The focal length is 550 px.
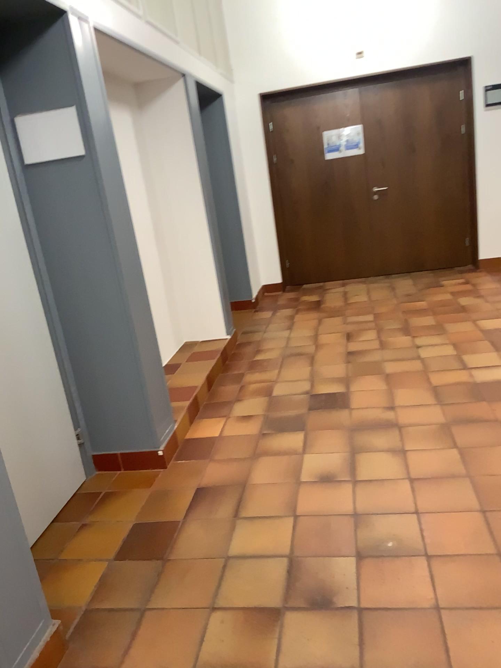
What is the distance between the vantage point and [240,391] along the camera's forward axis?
370cm

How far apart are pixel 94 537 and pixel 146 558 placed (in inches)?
12.5

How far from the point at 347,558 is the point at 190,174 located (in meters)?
3.14

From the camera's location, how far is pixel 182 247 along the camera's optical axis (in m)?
4.48

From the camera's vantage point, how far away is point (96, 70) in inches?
101

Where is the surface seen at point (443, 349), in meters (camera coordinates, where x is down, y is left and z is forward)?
(0.16, -1.36, 3.86)

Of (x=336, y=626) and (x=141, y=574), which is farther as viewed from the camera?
(x=141, y=574)

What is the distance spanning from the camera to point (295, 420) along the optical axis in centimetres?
319

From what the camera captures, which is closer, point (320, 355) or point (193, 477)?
point (193, 477)

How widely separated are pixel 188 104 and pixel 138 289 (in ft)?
6.61

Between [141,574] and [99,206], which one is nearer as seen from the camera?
[141,574]

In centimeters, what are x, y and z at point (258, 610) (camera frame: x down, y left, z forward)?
(94, -3, 184)

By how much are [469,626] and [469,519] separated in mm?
534

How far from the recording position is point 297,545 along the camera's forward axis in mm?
2133

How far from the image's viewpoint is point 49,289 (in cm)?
269

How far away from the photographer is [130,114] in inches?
166

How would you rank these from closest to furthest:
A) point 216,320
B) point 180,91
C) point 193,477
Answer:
point 193,477
point 180,91
point 216,320

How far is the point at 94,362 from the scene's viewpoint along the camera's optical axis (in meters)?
2.78

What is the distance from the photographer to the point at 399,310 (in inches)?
194

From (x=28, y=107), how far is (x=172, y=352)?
2371 millimetres

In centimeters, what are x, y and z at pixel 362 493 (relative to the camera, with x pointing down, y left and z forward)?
(72, -49, 240)

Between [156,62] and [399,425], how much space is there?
270cm

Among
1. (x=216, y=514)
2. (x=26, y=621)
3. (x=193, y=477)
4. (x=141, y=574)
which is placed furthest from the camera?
(x=193, y=477)
